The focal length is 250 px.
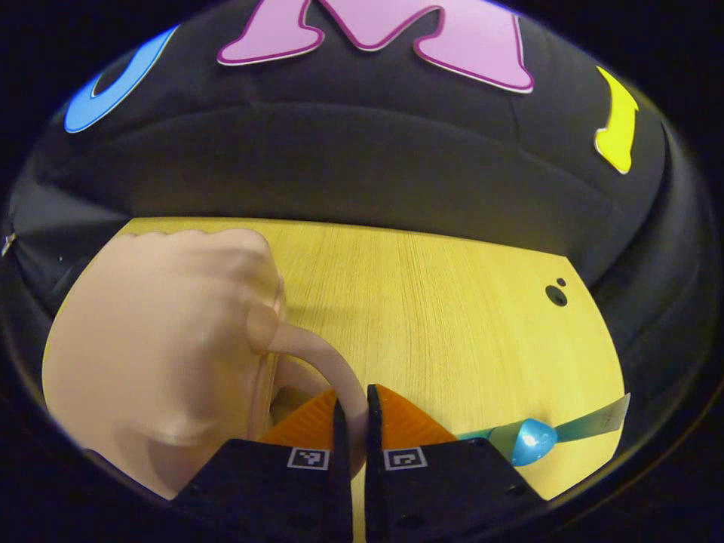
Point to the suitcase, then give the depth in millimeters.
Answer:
[163,347], 80 millimeters

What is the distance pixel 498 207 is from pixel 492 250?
4.69 inches

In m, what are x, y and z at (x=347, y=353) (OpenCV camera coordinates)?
(-0.017, 0.107, 0.269)

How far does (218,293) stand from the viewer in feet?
0.38

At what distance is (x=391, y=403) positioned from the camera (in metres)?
0.11

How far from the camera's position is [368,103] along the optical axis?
0.21m

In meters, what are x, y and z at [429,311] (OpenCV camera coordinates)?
(0.093, 0.062, 0.324)

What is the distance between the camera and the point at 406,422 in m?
0.09

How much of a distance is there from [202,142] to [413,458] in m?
0.41

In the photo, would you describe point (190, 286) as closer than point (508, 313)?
Yes

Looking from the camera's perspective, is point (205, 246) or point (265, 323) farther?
point (205, 246)

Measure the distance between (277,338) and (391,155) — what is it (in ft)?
0.92

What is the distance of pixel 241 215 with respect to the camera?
41.6 cm

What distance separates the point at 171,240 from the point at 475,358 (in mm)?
349

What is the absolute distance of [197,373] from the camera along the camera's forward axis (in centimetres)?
8.1

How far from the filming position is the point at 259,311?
0.412 ft

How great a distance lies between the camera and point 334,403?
0.367 ft

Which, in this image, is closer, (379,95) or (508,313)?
(379,95)
